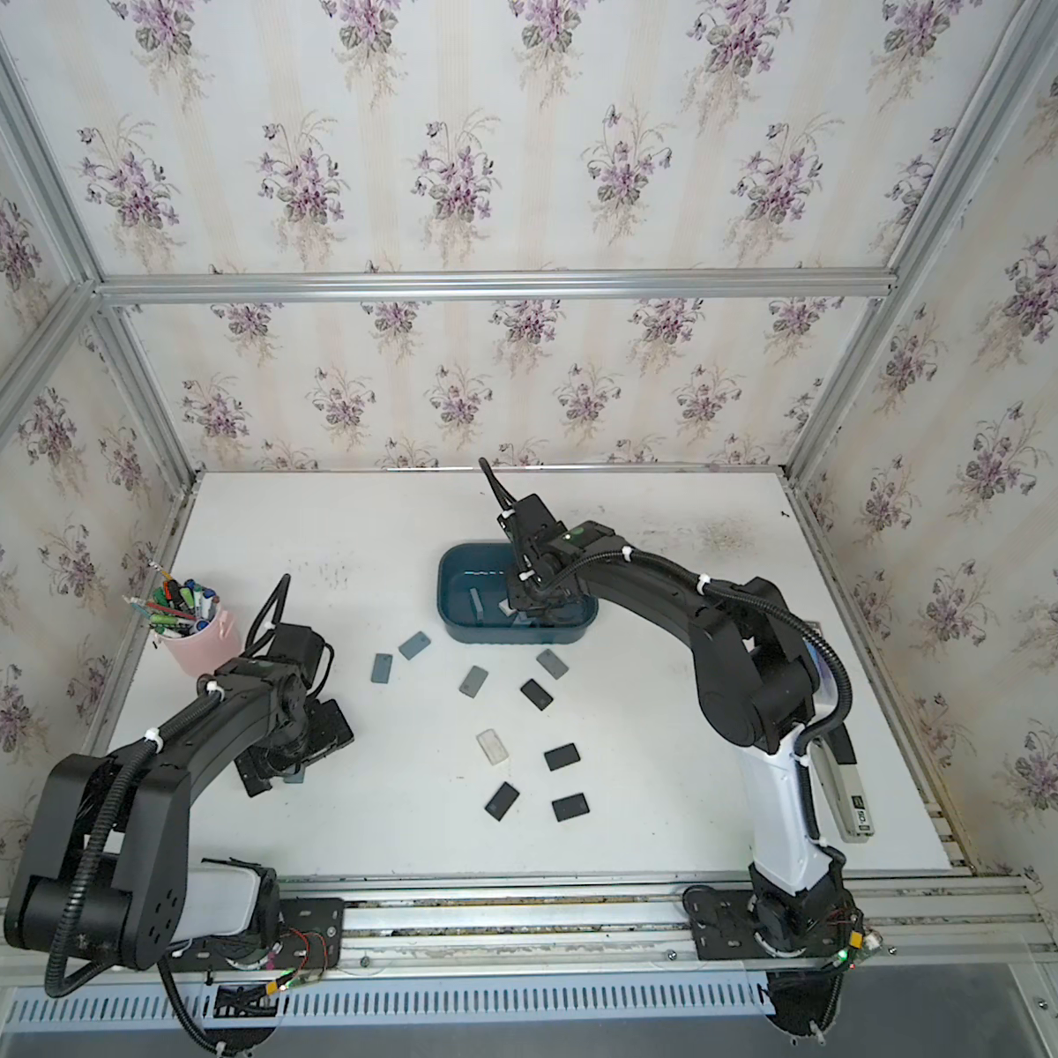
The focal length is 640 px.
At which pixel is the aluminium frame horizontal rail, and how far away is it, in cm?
(399, 286), 97.1 cm
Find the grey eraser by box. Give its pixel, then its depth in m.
(556, 668), 0.962 m
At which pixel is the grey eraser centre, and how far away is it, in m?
(475, 676), 0.949 m
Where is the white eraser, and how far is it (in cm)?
(495, 752), 87.2 cm
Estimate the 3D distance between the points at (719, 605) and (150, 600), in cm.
71.9
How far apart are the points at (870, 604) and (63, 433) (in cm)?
127.4
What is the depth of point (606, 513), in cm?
116.5
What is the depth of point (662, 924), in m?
0.760
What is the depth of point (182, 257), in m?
0.937
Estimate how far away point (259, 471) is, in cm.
124.0
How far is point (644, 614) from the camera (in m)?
0.647
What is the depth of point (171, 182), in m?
0.868
